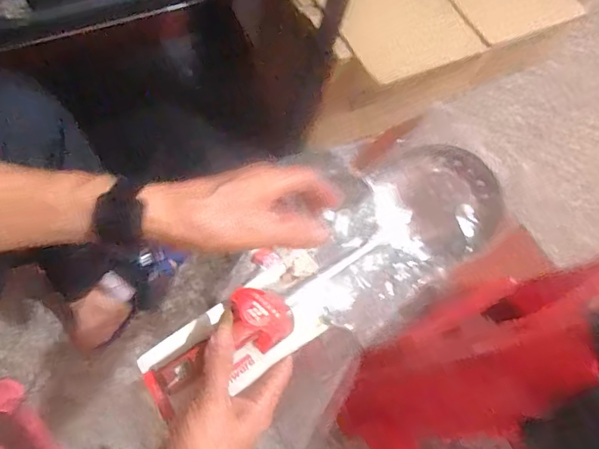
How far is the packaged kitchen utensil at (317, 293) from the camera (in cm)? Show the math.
Opposite edges: (167, 418), (483, 160)
Real size ≈ 38.7 cm
Apparent size = √((483 - 167)² + (418 - 160)²) = 408 px
Focal length ≈ 450 px
Depth = focal length · real size / apparent size = 450 · 38.7 / 408 = 42.7 cm
